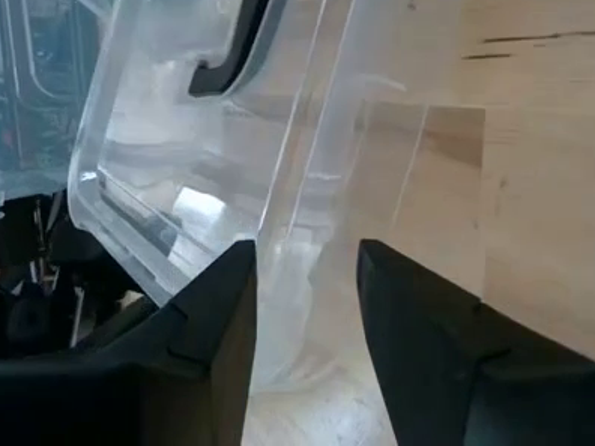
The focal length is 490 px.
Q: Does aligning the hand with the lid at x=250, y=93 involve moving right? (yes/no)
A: no
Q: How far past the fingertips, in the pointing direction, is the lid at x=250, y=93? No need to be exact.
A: 17cm
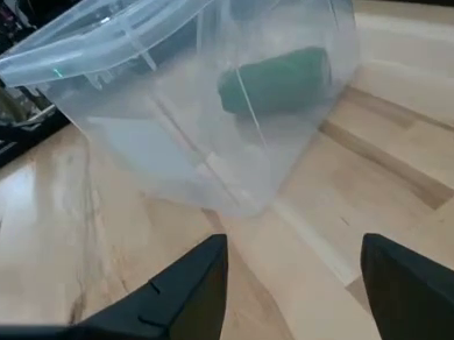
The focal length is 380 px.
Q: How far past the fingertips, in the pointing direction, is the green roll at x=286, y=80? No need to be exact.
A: 18cm
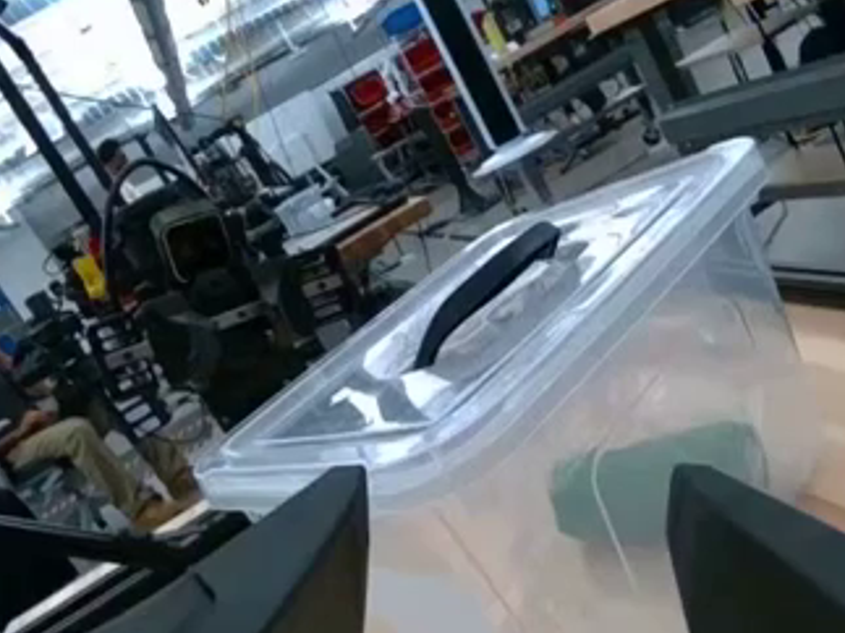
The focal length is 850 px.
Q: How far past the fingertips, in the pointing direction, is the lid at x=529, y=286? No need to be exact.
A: 27cm
